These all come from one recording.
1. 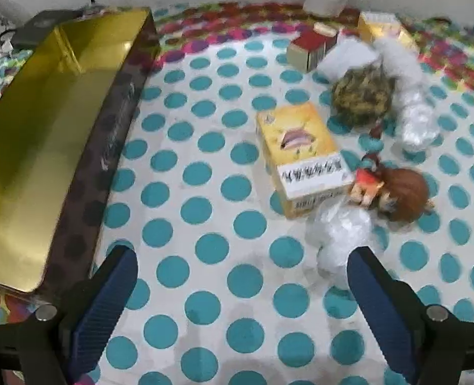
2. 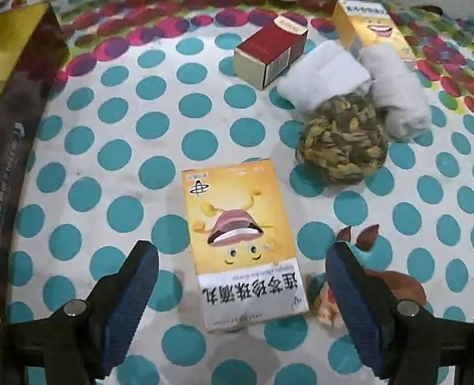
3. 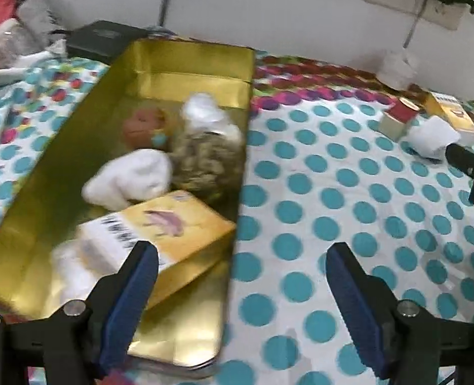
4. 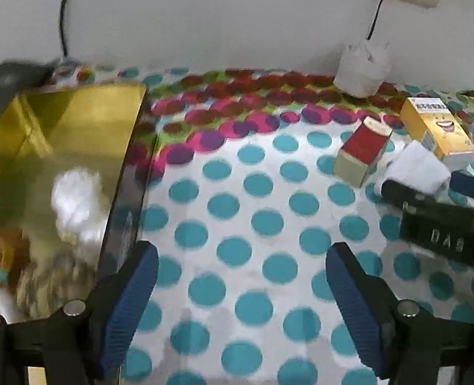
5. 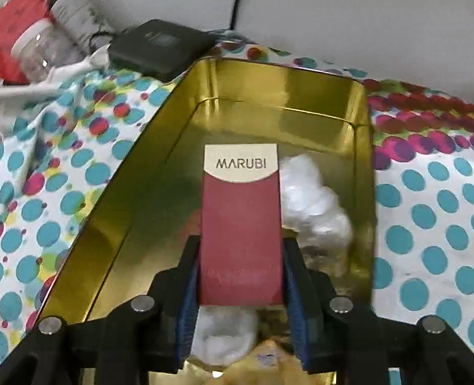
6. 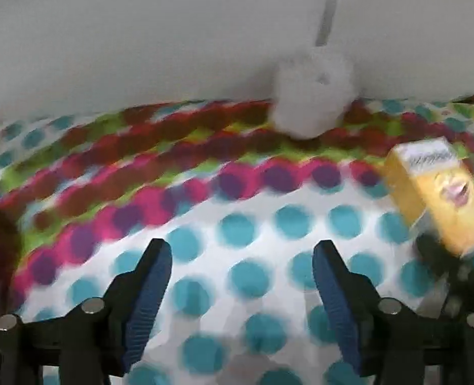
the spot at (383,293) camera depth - 6.4 inches.
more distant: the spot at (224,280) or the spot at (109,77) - The spot at (109,77).
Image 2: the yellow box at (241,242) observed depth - 6.0 inches.
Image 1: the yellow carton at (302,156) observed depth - 8.8 inches.
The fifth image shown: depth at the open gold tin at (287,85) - 10.6 inches.
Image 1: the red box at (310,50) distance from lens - 11.5 inches.
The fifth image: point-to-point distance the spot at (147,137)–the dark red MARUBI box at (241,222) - 5.1 inches.
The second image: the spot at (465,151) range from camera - 8.5 inches.
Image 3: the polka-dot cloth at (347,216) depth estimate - 10.2 inches.
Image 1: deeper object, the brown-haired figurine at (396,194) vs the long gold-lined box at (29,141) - The long gold-lined box.
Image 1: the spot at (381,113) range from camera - 9.5 inches.
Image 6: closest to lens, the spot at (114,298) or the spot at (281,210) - The spot at (114,298).
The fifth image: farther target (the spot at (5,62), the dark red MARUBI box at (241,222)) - The spot at (5,62).
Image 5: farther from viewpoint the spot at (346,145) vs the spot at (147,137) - The spot at (346,145).
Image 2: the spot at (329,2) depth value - 11.4 inches.
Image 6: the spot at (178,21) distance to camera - 8.0 inches.
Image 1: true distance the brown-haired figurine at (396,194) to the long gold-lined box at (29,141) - 14.2 inches.
